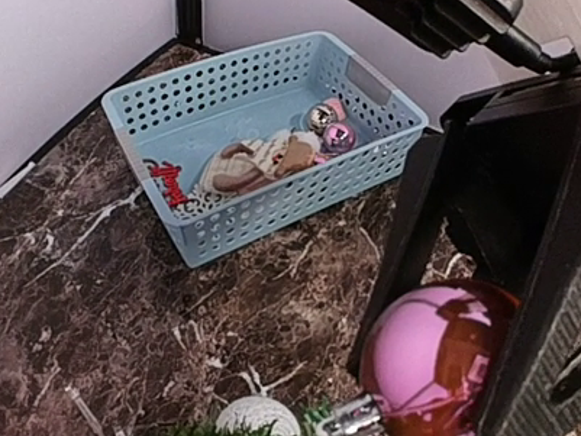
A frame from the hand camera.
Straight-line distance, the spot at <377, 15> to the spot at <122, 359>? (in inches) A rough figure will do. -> About 15 inches
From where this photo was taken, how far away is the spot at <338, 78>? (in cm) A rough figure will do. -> About 60 centimetres
